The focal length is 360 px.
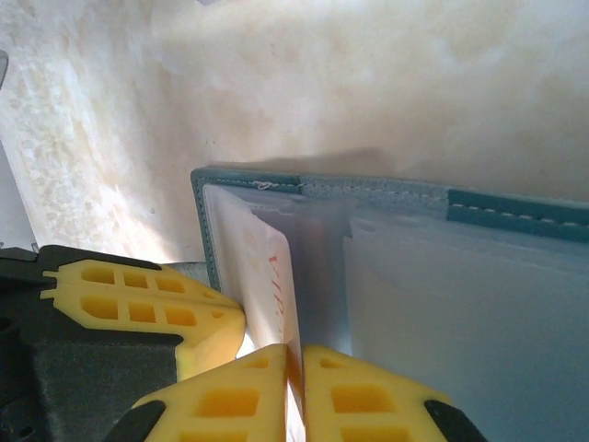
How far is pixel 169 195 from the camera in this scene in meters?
0.166

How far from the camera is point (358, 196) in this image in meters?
0.089

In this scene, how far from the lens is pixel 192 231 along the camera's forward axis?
0.528ft

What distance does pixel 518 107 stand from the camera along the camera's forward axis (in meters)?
0.061

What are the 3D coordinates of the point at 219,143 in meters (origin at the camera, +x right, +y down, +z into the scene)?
(-0.026, -0.028, 0.126)

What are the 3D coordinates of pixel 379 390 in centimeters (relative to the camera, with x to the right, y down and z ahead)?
(1.6, 3.2, 7.0)

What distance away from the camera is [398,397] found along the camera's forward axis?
0.065m

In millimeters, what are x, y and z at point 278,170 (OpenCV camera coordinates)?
(-5, -16, 109)

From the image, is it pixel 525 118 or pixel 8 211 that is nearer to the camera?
pixel 525 118

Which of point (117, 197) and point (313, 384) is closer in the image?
point (313, 384)

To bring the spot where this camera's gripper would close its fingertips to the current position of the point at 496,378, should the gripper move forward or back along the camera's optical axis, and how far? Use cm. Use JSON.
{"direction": "back", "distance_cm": 1.9}

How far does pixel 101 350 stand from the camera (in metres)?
0.090

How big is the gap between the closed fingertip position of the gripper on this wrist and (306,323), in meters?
0.015

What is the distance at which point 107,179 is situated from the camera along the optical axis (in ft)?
0.725

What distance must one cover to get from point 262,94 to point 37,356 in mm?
87

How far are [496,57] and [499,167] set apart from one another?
19 millimetres

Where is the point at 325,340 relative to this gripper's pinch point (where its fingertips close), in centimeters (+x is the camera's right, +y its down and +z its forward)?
(0.8, -0.2, 1.1)

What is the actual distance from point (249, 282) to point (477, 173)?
3.10 inches

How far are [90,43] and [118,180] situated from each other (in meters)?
0.071

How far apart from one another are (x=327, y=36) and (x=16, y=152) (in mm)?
482

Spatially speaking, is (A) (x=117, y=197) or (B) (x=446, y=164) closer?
(B) (x=446, y=164)

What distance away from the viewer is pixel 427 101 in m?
0.071

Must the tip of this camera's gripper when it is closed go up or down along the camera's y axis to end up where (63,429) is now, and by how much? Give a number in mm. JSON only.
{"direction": "down", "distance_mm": 17}

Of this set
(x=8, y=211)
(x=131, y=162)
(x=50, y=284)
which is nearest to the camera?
(x=50, y=284)

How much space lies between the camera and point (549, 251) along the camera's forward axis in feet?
0.206

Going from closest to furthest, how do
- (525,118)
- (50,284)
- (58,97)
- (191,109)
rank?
(525,118), (50,284), (191,109), (58,97)

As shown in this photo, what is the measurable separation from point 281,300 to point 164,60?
0.328 ft
